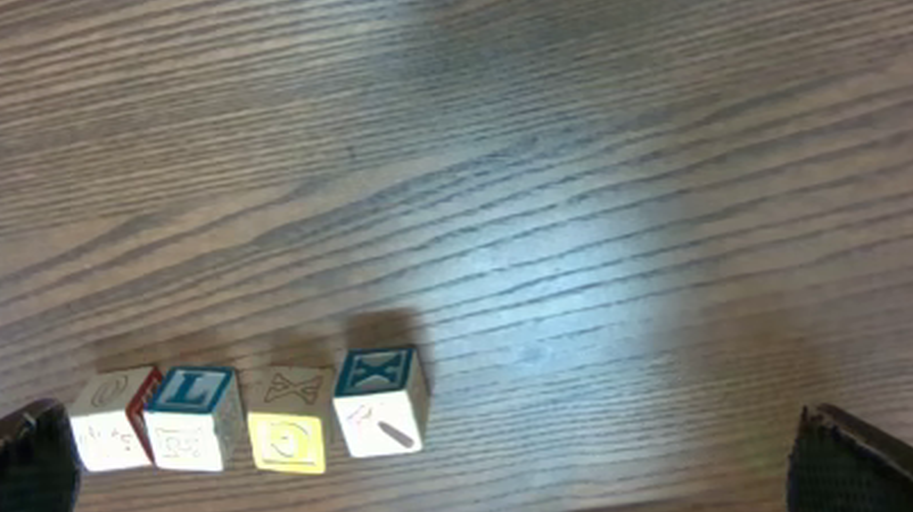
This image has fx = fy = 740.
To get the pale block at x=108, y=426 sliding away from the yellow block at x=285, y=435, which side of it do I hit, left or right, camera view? right
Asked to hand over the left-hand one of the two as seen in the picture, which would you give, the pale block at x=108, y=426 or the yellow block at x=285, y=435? the pale block
